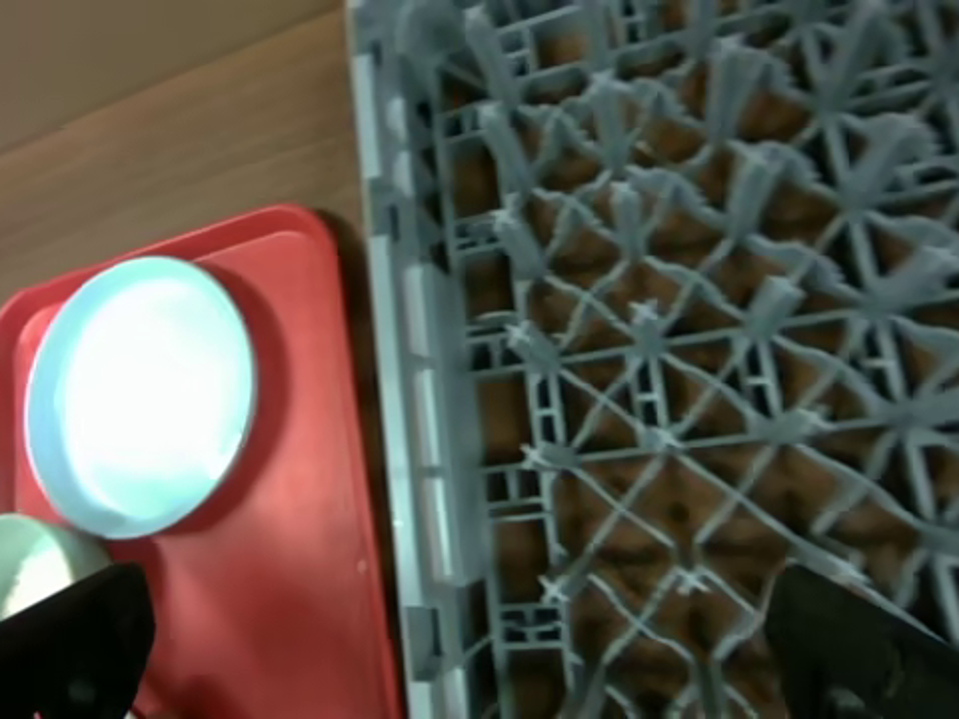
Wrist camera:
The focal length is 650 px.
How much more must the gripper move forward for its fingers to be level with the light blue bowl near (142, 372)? 32.4 centimetres or so.
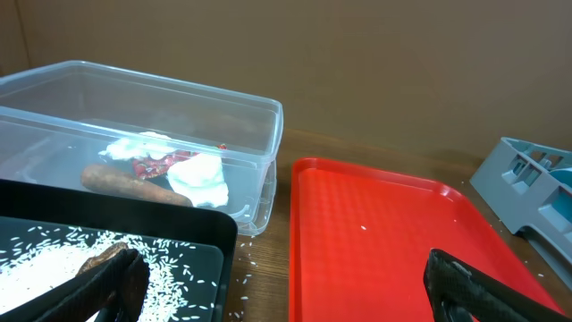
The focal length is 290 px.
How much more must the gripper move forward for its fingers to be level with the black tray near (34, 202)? 16.5 centimetres or so.
